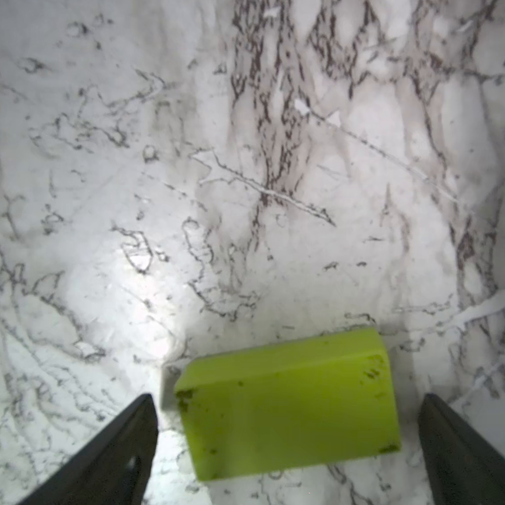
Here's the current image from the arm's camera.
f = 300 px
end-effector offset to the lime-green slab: right: 0.2 cm / up: 1.3 cm / back: 0.7 cm
